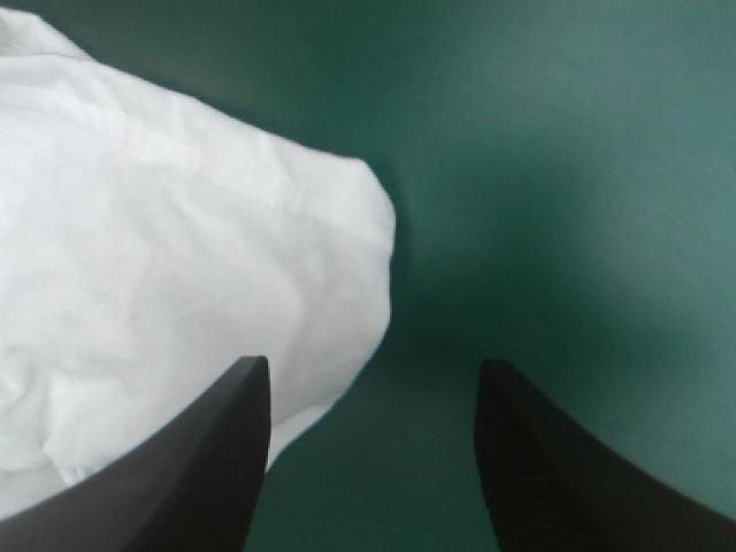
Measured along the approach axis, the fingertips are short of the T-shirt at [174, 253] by 4.9 cm.
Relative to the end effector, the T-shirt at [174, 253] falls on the left.
